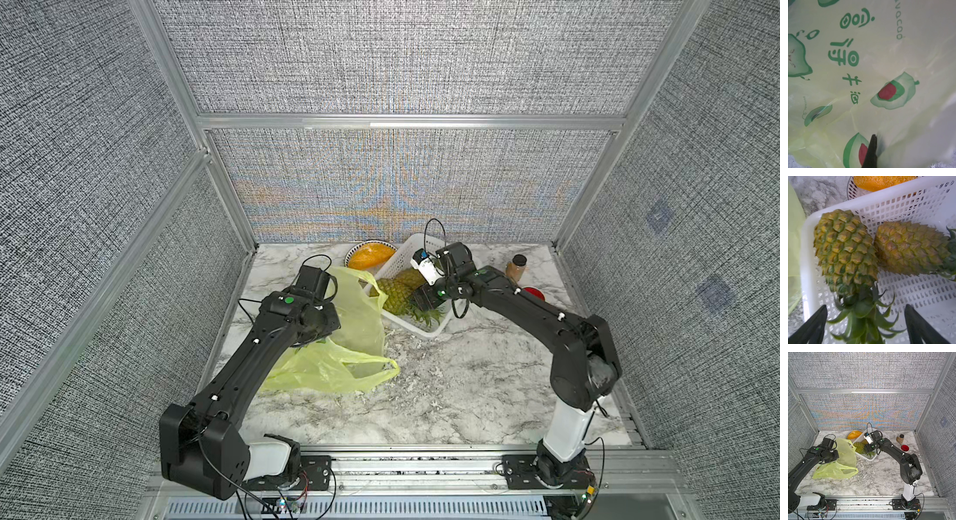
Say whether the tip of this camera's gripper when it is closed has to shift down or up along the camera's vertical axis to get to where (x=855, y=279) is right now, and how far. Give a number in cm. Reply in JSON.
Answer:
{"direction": "up", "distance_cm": 2.6}

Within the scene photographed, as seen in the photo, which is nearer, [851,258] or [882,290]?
[851,258]

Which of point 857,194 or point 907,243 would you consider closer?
point 907,243

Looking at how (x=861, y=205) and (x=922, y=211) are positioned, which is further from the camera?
(x=922, y=211)

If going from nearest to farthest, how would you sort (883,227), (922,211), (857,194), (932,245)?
(932,245), (883,227), (922,211), (857,194)

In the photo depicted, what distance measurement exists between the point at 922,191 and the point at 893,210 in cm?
5.7

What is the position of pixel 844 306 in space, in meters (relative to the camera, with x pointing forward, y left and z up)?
(0.111, 0.034, -0.051)

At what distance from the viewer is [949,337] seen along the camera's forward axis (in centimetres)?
21.2

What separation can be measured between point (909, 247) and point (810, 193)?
367 mm

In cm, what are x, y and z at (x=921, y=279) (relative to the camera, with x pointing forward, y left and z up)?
(23.8, -11.9, -4.4)

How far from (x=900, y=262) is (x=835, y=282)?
10.6 centimetres

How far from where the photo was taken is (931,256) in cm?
14.7

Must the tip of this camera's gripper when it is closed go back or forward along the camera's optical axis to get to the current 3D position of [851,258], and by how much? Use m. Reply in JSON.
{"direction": "forward", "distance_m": 0.024}

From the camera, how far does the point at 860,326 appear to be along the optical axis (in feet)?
0.326

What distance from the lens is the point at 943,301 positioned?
227mm

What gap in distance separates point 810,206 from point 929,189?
33.4 cm

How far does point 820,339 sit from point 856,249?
0.092 m

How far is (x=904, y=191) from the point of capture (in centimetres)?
17.3

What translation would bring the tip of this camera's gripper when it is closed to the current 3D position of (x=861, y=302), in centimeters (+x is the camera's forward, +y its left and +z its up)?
(1.5, 0.7, 0.1)

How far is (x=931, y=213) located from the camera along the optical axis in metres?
0.236

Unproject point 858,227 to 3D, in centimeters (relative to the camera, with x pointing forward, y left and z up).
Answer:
(14.0, 2.0, 4.6)

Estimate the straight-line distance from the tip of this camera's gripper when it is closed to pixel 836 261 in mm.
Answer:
68

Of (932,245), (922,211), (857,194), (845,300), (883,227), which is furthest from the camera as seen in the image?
(857,194)

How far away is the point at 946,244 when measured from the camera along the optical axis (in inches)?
6.01

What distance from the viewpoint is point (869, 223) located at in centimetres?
20.5

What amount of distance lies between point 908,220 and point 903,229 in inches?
3.77

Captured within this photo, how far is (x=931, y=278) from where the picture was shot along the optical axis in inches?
9.35
